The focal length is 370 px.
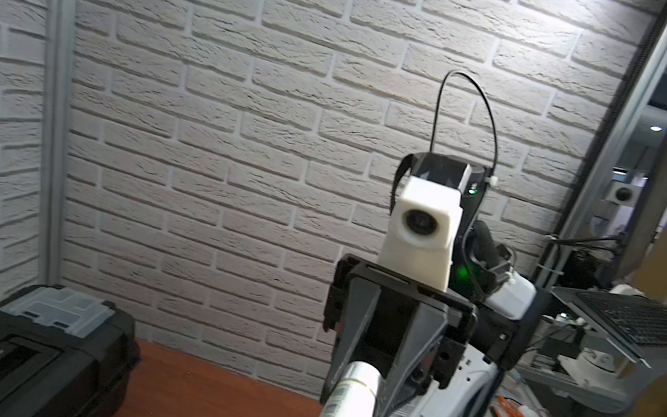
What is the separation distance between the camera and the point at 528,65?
675 millimetres

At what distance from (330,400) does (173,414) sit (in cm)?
59.4

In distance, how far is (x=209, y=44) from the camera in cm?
69.4

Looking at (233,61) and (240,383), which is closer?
(233,61)

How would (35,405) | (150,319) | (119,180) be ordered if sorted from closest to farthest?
1. (35,405)
2. (119,180)
3. (150,319)

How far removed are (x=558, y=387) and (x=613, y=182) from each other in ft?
2.328

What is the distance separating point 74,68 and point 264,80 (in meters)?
0.368

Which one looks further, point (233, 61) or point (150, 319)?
point (150, 319)

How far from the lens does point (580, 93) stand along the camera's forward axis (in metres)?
0.681

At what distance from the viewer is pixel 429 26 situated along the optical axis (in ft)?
2.188

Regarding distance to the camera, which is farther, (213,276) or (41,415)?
(213,276)

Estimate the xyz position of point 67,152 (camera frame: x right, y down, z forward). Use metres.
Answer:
(-0.542, -0.104, 0.752)

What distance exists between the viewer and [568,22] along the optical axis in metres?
0.659

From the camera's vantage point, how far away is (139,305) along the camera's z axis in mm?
815

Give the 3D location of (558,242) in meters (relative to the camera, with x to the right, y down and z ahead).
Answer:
(0.407, 0.061, 0.699)

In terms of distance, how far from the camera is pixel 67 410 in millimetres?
449

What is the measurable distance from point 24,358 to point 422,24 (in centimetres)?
75.5

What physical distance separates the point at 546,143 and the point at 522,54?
0.150 m

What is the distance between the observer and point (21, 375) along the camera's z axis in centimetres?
42.5

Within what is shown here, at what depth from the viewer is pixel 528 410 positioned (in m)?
0.918

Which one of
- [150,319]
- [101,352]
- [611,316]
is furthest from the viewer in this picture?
[150,319]

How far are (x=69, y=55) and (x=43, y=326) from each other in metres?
0.474

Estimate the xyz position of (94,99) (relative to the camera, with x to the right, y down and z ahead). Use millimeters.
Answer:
(-464, -194, 729)
